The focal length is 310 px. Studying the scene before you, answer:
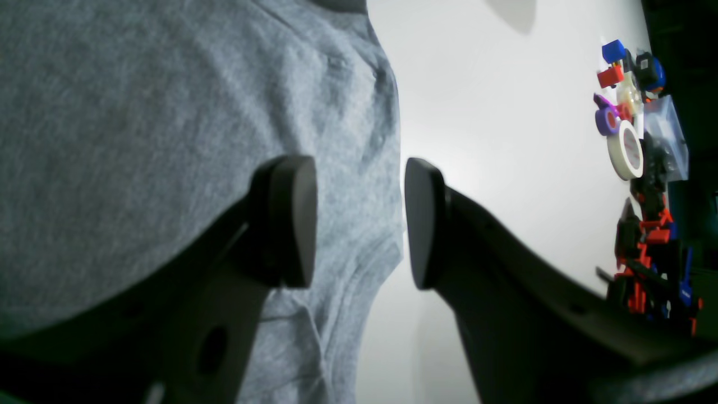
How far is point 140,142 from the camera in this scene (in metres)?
0.169

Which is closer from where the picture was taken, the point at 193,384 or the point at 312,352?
the point at 193,384

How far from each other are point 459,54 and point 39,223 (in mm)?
380

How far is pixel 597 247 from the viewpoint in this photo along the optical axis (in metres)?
0.485

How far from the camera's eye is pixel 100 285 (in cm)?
15.2

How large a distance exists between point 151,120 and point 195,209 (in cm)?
5.5

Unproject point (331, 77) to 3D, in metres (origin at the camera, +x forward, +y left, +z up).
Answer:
(0.239, 0.023, 0.097)

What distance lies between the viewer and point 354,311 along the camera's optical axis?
23.0 cm

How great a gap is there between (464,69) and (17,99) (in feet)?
1.197

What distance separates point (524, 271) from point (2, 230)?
0.682ft

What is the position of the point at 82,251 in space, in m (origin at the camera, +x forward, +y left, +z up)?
(0.150, 0.137, -0.024)

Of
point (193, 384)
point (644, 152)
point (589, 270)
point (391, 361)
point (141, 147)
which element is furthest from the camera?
point (644, 152)

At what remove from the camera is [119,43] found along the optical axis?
169 millimetres

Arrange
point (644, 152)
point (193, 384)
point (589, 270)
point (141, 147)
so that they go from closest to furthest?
1. point (193, 384)
2. point (141, 147)
3. point (589, 270)
4. point (644, 152)

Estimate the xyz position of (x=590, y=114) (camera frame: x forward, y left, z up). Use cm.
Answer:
(55.3, -41.7, 15.9)

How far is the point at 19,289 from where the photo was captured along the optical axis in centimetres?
13.6

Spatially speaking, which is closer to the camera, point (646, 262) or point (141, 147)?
point (141, 147)

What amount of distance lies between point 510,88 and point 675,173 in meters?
0.543

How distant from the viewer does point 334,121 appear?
0.782 feet

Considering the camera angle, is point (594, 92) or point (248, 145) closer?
point (248, 145)

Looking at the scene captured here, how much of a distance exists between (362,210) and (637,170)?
2.108ft

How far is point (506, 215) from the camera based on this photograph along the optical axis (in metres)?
0.356

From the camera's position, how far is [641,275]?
1.568 feet
